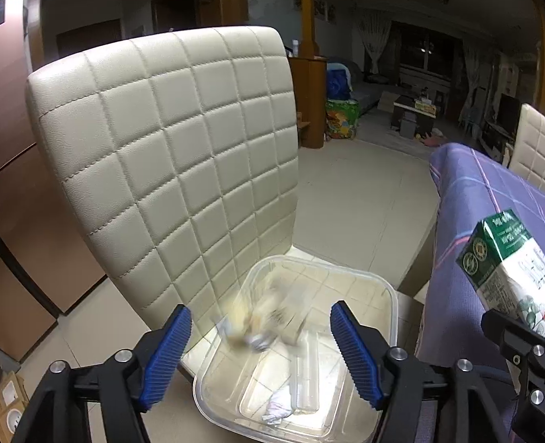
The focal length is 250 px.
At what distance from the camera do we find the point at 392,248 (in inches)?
49.68

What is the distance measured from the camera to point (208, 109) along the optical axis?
0.953 ft

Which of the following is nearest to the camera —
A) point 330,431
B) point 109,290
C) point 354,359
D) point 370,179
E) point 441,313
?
point 354,359

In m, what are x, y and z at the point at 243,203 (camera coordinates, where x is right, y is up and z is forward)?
(-0.047, 0.030, 0.401)

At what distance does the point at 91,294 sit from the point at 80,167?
121.5 centimetres

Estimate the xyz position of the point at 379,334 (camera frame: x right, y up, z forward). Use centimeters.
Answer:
(4.4, -4.4, 8.5)

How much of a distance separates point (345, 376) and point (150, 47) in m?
0.56

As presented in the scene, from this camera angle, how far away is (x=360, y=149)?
2.30m

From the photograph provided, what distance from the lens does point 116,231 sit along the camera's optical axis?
0.22 m

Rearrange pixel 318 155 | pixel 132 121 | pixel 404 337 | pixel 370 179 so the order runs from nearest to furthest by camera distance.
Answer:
pixel 132 121
pixel 404 337
pixel 370 179
pixel 318 155

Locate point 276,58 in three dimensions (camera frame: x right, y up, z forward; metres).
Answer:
(0.009, 0.268, 0.341)

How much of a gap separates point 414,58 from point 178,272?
6506mm

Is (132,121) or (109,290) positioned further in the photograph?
(109,290)

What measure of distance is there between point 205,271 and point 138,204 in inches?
6.71

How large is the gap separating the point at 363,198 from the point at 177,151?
1536 mm

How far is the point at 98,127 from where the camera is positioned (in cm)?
17.9

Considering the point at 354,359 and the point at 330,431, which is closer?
the point at 354,359

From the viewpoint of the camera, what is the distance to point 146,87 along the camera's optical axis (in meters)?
0.21

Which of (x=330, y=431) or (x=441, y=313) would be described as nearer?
(x=441, y=313)

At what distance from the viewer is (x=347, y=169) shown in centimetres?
195.3

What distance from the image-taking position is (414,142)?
261.8 cm

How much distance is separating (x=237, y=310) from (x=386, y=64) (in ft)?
20.45

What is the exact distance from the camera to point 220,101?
11.79 inches
